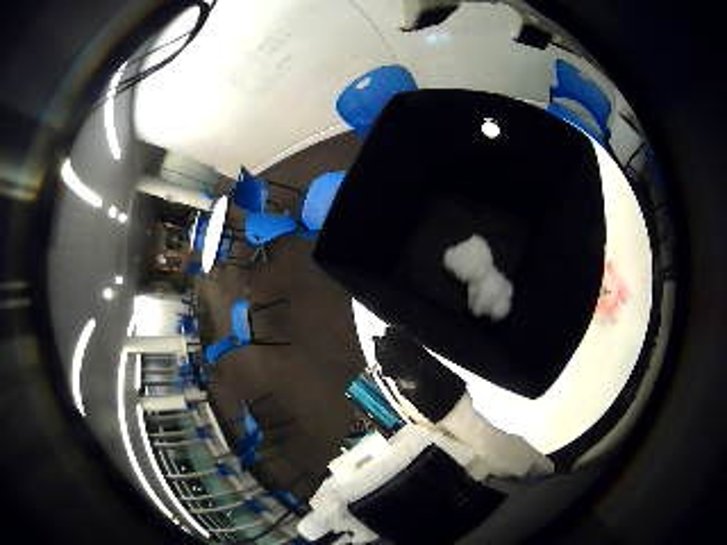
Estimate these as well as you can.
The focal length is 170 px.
Looking through the camera, the spot at pixel (332, 405) is about 4.6 ft away.
Looking through the camera, the spot at pixel (214, 321) is about 10.7 ft away.
Looking through the camera, the spot at pixel (512, 312) is about 0.8 ft away.
Looking through the camera, the spot at pixel (475, 287) is about 0.9 ft away.
